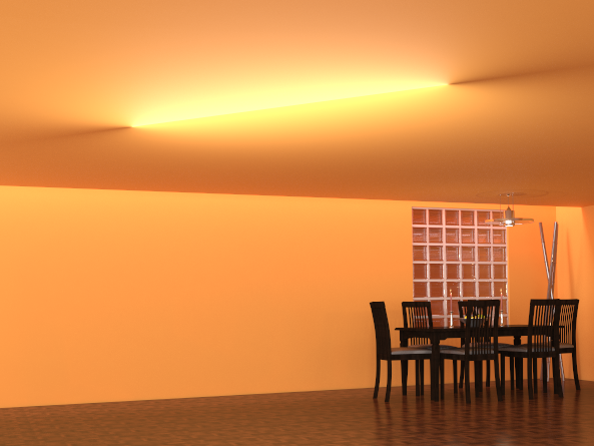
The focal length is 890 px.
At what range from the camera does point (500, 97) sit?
4100 millimetres

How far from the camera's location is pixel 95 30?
3.15m

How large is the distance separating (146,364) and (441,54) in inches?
193

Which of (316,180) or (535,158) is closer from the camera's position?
(535,158)

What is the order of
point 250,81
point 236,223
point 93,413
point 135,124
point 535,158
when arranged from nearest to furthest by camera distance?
1. point 250,81
2. point 135,124
3. point 535,158
4. point 93,413
5. point 236,223

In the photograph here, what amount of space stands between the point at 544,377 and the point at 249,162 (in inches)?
130

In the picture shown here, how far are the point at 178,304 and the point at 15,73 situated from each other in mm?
4198

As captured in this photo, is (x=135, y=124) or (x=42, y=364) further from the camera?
(x=42, y=364)

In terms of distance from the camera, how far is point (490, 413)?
6.05 m

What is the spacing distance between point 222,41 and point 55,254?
4.58m

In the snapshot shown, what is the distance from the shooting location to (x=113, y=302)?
753 centimetres

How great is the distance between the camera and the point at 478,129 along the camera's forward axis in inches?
190

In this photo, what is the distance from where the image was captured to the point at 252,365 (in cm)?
786

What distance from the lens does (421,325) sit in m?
7.88

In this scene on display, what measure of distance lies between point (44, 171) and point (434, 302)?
396cm

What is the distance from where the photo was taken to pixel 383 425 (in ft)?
18.3

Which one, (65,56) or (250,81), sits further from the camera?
(250,81)

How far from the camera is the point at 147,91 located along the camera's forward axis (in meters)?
4.00

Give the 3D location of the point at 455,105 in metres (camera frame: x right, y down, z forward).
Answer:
(0.76, -0.56, 4.26)

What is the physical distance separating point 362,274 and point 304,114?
4.00m

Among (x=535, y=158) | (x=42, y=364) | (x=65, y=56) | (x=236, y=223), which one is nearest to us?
(x=65, y=56)

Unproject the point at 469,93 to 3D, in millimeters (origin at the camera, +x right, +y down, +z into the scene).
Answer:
(780, -584, 4025)

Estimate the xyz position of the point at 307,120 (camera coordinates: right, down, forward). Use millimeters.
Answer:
(54, -520, 4603)
